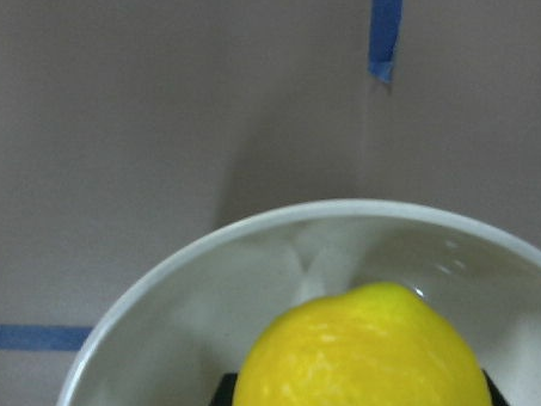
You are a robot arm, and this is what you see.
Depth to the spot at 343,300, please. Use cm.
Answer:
Approximately 16.1 centimetres.
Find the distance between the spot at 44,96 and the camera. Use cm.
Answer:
Around 19.7 centimetres.
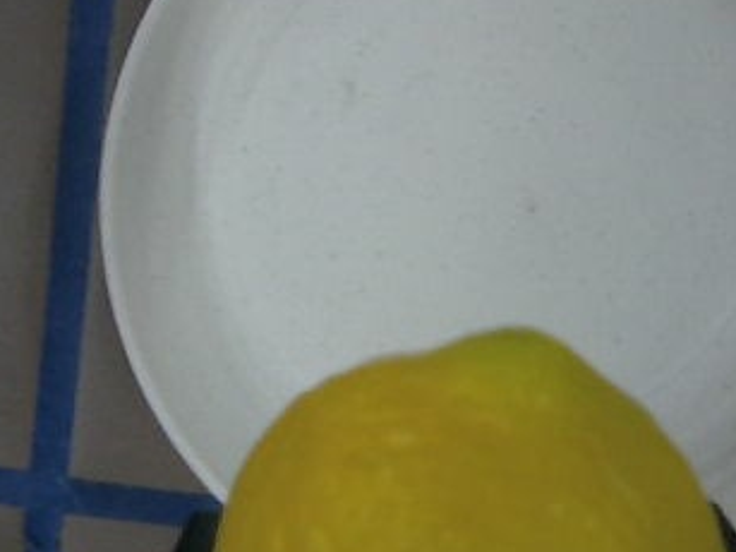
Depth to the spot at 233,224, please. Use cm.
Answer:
Approximately 26.9 centimetres.
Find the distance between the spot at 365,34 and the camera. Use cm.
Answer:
Around 25.9 centimetres.
